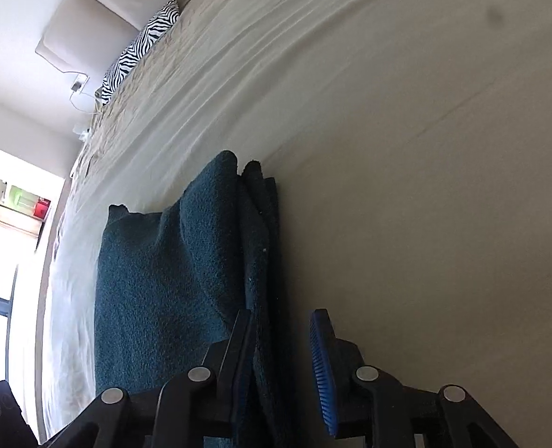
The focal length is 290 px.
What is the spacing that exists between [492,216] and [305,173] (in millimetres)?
170

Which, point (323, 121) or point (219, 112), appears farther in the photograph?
point (219, 112)

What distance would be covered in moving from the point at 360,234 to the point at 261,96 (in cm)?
25.5

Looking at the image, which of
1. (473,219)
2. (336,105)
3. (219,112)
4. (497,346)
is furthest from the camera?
(219,112)

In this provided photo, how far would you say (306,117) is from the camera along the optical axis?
0.304m

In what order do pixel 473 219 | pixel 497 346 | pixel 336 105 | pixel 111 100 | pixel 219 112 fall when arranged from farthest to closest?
pixel 111 100, pixel 219 112, pixel 336 105, pixel 473 219, pixel 497 346

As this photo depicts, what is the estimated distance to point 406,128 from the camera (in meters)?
0.223

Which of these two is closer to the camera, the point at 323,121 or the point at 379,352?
the point at 379,352

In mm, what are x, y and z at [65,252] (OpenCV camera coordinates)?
(-749, 87, 842)

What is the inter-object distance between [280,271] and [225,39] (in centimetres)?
59.7

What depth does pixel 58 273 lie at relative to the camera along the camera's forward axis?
829 millimetres

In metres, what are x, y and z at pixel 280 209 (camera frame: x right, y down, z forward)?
(0.004, -0.014, 0.277)

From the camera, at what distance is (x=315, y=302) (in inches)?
8.60

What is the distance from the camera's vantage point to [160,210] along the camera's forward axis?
431 millimetres

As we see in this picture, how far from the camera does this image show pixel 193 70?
2.043ft

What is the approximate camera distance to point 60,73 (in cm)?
148.3

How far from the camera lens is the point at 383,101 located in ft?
0.813

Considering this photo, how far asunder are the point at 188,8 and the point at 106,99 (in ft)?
2.344

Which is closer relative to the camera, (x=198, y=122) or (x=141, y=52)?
(x=198, y=122)

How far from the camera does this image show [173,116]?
0.566 meters

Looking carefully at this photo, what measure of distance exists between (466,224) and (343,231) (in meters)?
0.096

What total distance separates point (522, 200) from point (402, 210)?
0.300 ft

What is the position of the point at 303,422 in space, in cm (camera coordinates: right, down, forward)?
(2.0, 14.8, 18.3)
